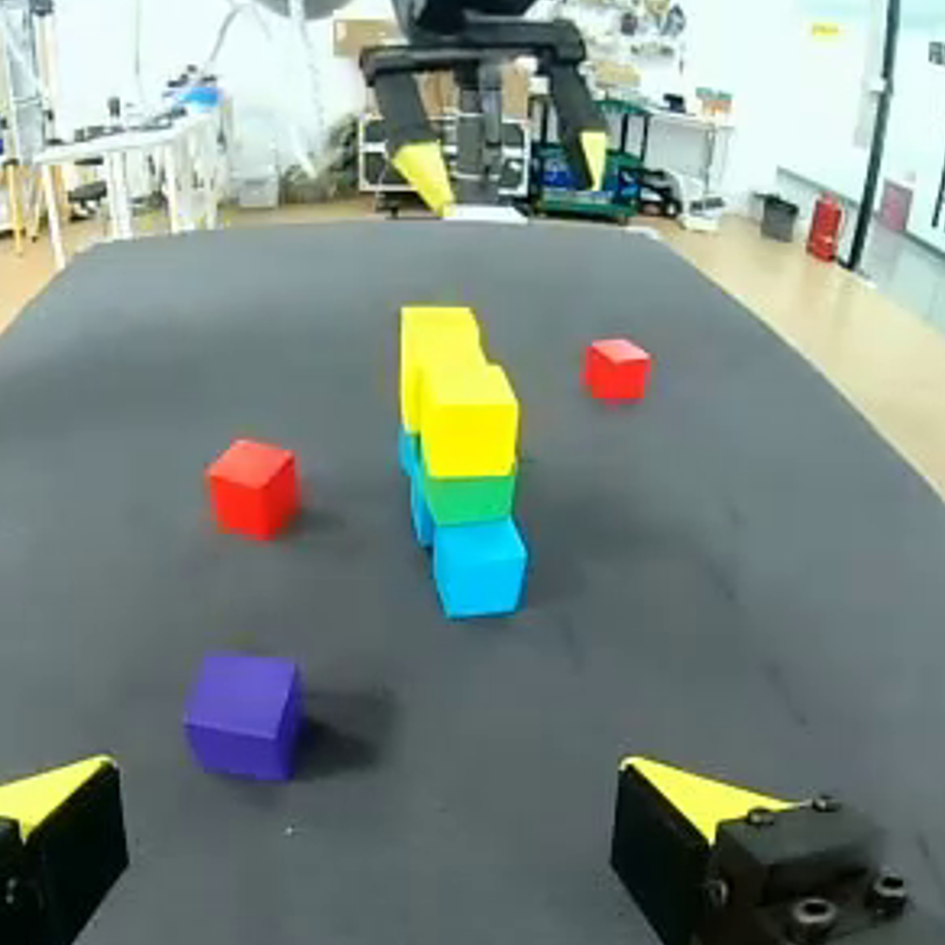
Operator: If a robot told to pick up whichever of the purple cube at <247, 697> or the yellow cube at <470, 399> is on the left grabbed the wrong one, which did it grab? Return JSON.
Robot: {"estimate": "the yellow cube"}
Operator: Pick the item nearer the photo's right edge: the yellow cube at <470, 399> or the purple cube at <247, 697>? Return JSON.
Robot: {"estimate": "the yellow cube"}
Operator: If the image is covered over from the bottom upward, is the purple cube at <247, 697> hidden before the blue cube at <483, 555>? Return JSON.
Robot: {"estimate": "yes"}
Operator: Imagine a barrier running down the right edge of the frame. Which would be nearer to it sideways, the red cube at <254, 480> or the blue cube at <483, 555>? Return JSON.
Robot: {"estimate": "the blue cube"}
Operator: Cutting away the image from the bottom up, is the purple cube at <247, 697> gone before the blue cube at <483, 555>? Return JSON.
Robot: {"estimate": "yes"}
